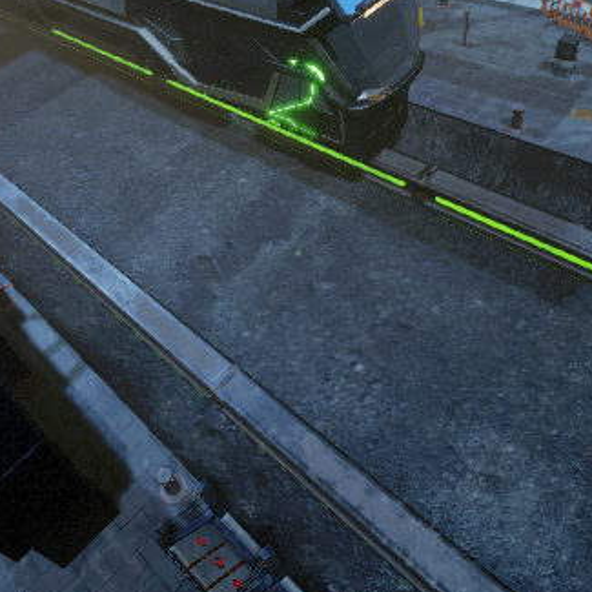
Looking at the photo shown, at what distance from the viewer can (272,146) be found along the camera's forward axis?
1602 cm

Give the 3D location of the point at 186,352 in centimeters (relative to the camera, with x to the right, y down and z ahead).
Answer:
(-220, 104, 1152)

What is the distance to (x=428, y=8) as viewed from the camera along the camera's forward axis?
56.9 ft

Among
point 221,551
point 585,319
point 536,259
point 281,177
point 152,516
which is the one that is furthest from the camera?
point 281,177

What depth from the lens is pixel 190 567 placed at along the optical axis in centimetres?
828

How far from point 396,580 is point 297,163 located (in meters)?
9.79

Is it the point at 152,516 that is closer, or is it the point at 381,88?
the point at 152,516

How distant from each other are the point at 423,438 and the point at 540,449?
5.95 ft

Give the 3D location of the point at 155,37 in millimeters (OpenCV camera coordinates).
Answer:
(-3930, -7263, 15102)

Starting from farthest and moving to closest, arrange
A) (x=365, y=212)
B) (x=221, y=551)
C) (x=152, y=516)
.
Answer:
1. (x=365, y=212)
2. (x=152, y=516)
3. (x=221, y=551)

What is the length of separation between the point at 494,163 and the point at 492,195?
1352 mm

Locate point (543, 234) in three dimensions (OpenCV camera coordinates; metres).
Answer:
(4.84, -1.35, 12.34)

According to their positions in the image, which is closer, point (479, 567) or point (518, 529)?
point (479, 567)

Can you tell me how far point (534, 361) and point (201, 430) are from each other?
6.22 m

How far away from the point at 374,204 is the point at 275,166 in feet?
9.78

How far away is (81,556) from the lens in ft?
30.1

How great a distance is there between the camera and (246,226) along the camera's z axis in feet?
47.0

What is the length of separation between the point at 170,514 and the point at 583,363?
7.67 meters

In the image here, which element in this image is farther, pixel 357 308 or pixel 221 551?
pixel 357 308

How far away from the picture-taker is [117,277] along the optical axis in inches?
505

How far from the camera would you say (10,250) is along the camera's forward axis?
1429 centimetres

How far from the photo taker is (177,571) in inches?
354

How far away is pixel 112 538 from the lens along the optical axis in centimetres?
930
